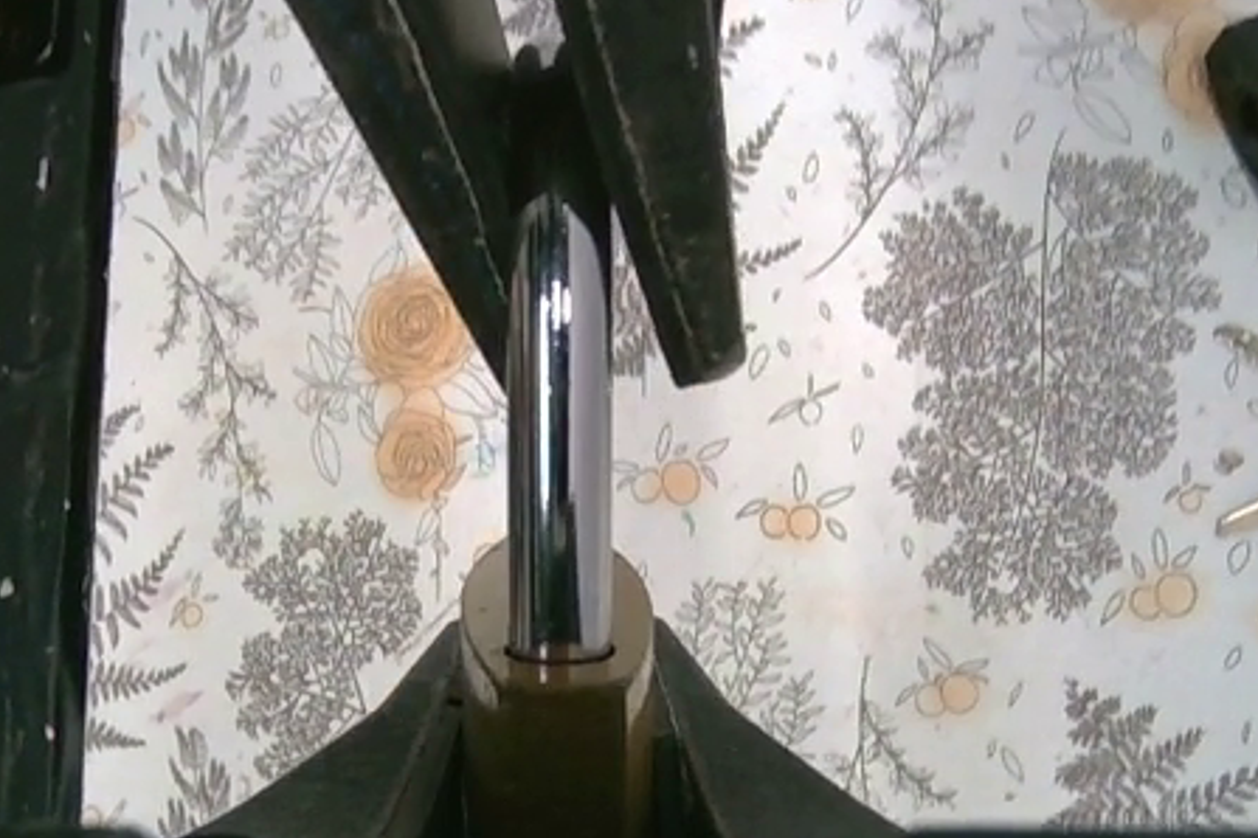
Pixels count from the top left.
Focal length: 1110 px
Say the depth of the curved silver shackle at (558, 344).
83 mm
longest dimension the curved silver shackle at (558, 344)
35 mm
